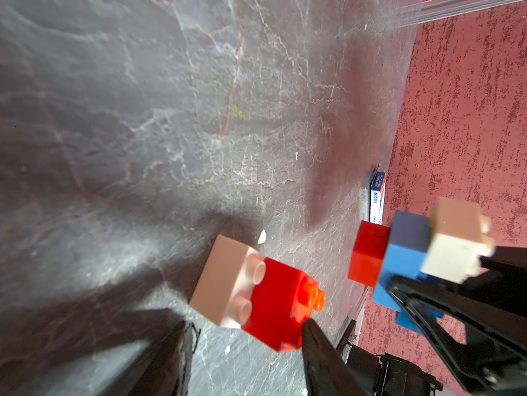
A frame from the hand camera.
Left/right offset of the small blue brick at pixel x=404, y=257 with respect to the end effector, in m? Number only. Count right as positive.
0.097

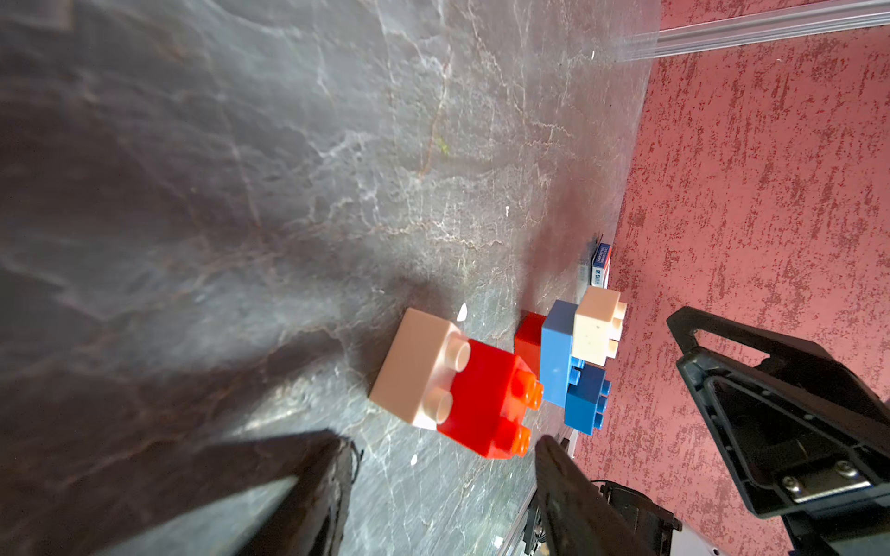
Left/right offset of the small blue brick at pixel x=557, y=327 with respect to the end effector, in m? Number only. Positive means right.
0.074

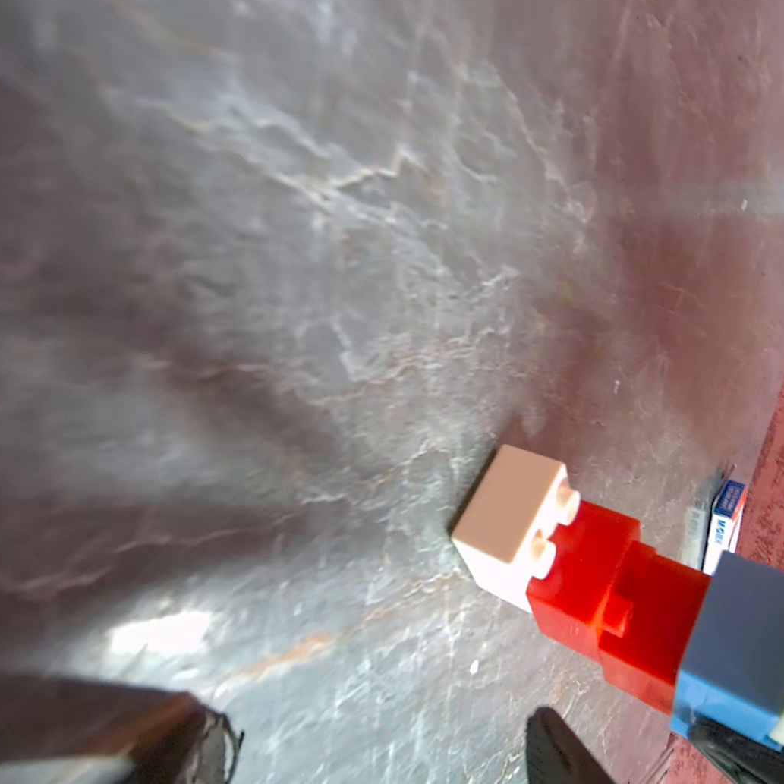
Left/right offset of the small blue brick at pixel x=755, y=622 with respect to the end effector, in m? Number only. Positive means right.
0.087

